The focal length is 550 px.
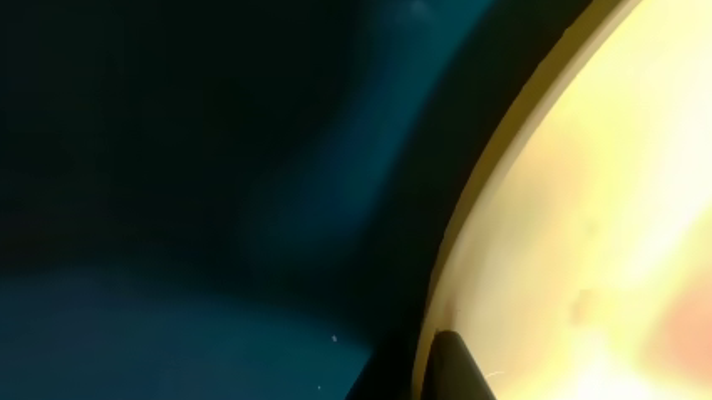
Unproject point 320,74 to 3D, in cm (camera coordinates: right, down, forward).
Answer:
(-0.5, -1.7, 7.3)

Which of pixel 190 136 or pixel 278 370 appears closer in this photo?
pixel 190 136

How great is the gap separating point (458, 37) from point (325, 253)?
0.128 ft

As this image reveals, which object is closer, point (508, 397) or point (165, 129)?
point (165, 129)

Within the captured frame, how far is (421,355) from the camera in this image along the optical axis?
90 millimetres

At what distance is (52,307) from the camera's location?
0.088 meters

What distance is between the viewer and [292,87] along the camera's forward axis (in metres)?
0.074

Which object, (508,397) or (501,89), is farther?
(508,397)

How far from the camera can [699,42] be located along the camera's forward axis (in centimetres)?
7.3

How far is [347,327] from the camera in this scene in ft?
0.319

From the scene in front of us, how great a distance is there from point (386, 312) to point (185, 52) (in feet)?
0.171

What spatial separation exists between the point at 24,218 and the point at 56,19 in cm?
2.9

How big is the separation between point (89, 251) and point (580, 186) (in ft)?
0.244

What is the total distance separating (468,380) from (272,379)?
0.134 ft

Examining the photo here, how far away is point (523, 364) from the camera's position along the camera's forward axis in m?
0.099

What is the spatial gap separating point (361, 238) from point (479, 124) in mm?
25

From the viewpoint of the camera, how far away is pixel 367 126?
2.96 inches

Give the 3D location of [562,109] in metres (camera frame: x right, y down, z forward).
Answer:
(0.030, -0.013, 0.076)

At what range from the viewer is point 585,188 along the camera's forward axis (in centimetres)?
8.4

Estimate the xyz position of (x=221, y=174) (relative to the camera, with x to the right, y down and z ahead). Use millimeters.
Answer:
(-19, -4, 80)

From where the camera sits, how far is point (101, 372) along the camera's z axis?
0.096 m
